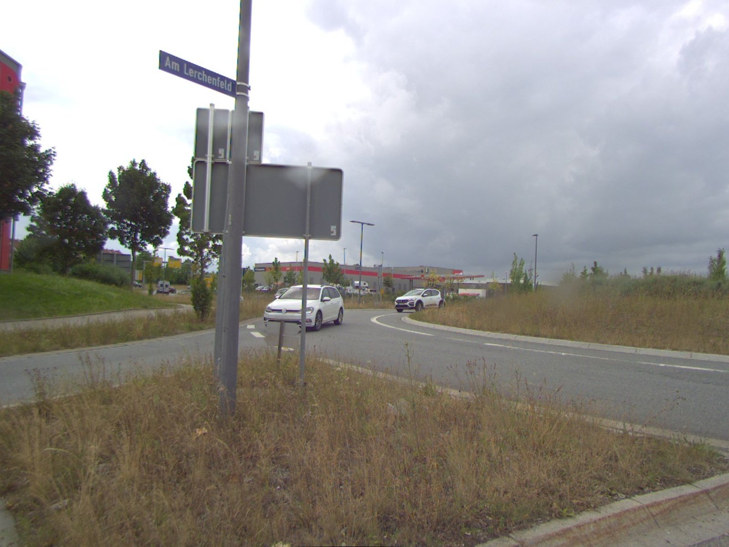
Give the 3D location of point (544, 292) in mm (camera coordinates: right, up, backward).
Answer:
(7374, -770, -18611)

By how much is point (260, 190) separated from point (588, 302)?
13869 millimetres

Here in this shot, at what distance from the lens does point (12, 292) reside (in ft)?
52.0

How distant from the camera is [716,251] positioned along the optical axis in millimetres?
18187

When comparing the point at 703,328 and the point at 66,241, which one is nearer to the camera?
the point at 703,328

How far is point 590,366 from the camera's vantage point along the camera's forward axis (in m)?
8.00

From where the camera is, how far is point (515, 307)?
17547 mm

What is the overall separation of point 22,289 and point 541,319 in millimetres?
18679

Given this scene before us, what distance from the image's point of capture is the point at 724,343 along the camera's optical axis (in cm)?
1020

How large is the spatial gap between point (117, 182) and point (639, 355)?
1064 inches

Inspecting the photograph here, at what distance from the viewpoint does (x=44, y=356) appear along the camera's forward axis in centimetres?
792

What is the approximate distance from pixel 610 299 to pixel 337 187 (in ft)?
43.3

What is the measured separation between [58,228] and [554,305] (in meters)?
42.0

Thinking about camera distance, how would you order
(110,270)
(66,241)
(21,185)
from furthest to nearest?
1. (66,241)
2. (110,270)
3. (21,185)

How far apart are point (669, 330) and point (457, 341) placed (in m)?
6.00

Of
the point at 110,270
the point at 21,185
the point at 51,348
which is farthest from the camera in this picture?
the point at 110,270

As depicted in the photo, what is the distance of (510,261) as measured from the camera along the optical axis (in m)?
57.3

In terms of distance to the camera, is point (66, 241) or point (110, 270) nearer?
point (110, 270)

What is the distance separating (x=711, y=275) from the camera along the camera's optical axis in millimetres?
18565

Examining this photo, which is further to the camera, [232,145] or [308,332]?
[308,332]

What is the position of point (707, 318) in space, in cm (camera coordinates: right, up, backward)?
(943, -119, -1259)

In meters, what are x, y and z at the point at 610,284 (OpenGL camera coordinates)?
(9.76, -0.43, -18.11)

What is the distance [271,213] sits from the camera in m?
5.72
